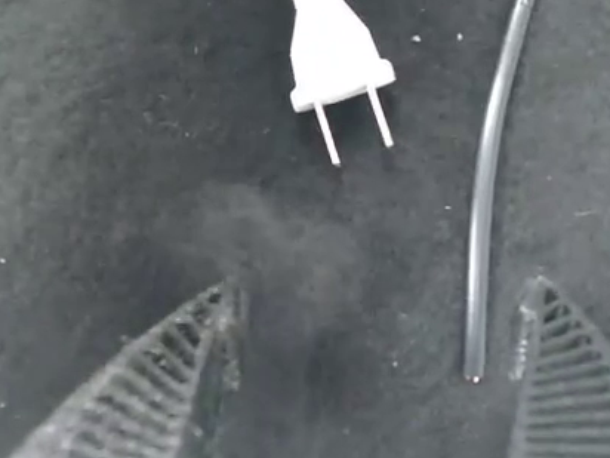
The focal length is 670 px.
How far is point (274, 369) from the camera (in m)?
0.153
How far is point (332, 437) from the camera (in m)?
0.151
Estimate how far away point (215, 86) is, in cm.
16.2
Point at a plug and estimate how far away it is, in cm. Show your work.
Location: (339, 65)
Edge pixels: (294, 72), (367, 27)
Apparent size = √((367 - 294)² + (72 - 27)²) = 86 px
Actual size ≈ 1.9 cm
Depth = focal length × actual size / apparent size = 670 × 1.9 / 86 = 14.8 cm
